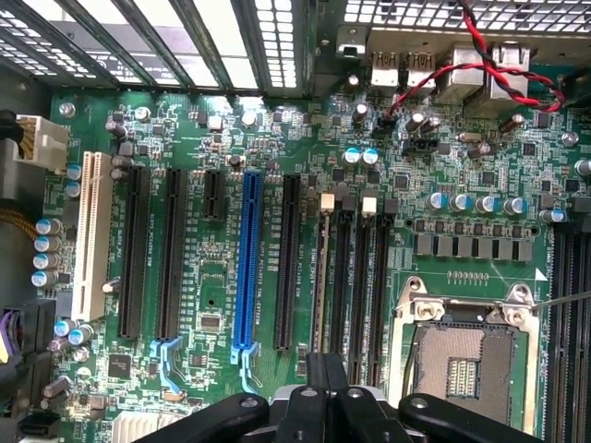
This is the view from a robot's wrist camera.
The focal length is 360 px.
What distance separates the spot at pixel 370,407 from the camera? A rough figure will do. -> Roughly 0.09m
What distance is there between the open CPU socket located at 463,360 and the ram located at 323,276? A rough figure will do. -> Roughly 0.09m
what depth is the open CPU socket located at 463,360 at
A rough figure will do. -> Roughly 0.19m
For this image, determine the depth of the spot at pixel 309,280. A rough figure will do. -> Roughly 0.19m
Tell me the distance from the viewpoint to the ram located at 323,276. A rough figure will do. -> Roughly 0.19m
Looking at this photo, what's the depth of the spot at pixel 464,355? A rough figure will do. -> Roughly 0.19m
